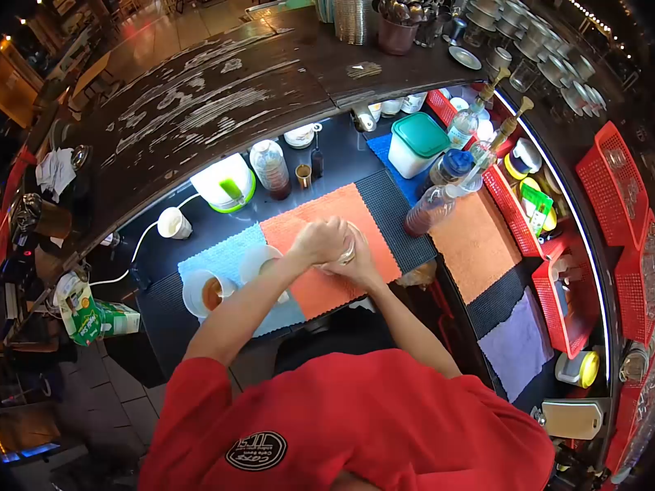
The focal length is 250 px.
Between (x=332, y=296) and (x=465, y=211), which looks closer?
(x=332, y=296)

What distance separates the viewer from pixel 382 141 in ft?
2.421

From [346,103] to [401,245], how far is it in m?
0.410

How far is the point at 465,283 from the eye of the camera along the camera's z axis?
65.6cm

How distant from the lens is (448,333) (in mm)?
1195

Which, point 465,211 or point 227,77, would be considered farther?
point 465,211

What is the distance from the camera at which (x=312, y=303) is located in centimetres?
62.9

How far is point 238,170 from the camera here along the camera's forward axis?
61.8cm

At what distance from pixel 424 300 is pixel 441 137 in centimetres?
100.9

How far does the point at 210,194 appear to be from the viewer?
2.061 ft

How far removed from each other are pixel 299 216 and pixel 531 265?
0.800 m

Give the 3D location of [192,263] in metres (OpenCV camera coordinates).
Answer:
(-0.384, 0.051, 0.641)

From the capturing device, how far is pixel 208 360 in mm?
269

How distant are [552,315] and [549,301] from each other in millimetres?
60

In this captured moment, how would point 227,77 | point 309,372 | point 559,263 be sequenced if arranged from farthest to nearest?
point 559,263 > point 227,77 > point 309,372

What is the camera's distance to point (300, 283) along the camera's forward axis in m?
0.633

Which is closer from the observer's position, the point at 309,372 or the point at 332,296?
the point at 309,372

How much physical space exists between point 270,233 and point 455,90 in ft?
2.809

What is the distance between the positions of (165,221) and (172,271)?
15.4 cm

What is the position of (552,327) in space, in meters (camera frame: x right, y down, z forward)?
(0.793, 0.284, 0.583)

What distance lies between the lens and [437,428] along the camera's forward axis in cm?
19.0

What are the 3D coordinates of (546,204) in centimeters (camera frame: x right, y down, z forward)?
(63.2, -12.1, 51.1)

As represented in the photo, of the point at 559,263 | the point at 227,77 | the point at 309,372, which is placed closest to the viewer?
the point at 309,372
